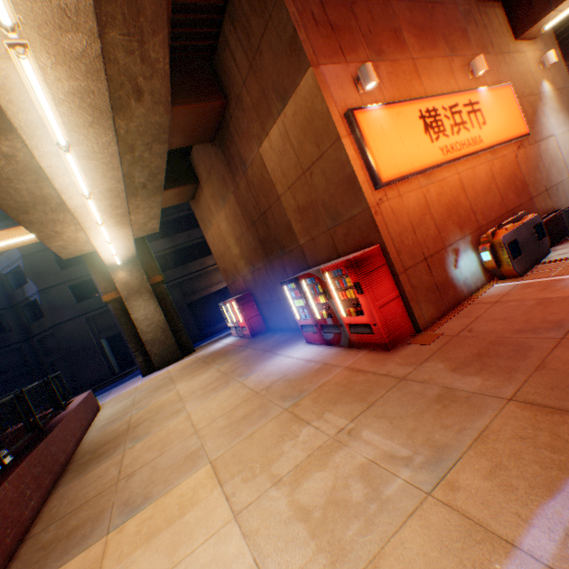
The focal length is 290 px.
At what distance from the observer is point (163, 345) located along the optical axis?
16.0 metres

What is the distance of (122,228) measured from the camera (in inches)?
427

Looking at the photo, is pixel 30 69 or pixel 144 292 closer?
pixel 30 69

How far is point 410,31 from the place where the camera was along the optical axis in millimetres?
7262

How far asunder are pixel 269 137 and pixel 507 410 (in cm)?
758

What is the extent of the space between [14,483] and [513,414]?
7.83m

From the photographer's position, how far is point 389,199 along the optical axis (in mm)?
6148

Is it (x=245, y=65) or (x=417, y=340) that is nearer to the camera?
(x=417, y=340)

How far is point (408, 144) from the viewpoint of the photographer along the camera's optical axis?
6.35 metres

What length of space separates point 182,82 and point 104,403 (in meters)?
13.5

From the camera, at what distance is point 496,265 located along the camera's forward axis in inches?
264

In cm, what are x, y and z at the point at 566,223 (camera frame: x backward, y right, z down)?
(-832, 813, -175)

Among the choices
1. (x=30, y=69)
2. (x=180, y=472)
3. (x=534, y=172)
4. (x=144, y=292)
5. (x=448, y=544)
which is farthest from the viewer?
(x=144, y=292)

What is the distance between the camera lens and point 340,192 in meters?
6.37

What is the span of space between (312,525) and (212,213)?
42.8ft

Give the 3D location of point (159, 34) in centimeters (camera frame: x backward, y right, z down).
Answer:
(-537, -232, -464)

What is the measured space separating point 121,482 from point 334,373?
439 centimetres

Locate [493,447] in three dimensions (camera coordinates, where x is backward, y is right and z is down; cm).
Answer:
(-275, 199, 155)

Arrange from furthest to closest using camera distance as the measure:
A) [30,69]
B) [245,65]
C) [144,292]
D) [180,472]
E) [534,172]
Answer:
[144,292] → [534,172] → [245,65] → [180,472] → [30,69]

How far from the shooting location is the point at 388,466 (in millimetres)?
3059

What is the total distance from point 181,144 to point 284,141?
179 inches

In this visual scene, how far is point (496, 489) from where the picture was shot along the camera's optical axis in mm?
2371

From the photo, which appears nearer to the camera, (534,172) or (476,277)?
(476,277)
